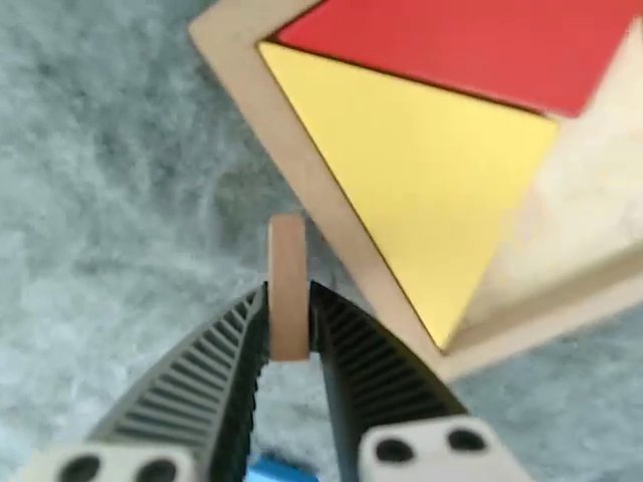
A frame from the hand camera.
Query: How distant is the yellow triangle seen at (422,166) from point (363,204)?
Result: 1.5 cm.
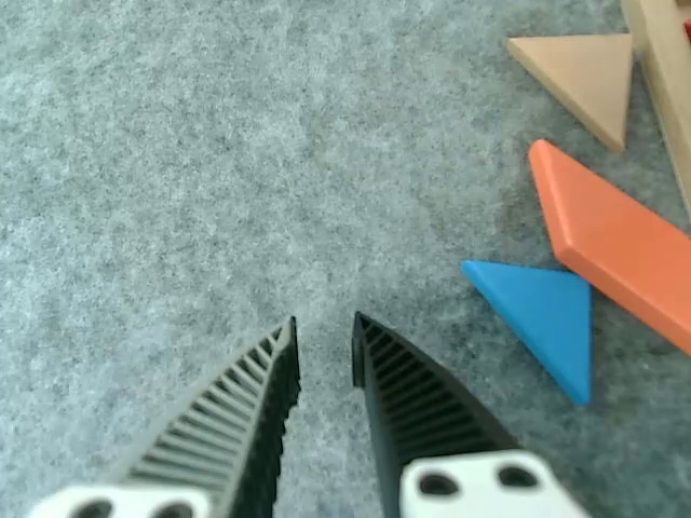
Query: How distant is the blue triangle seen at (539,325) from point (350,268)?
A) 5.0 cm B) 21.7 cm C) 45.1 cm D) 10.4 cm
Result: A)
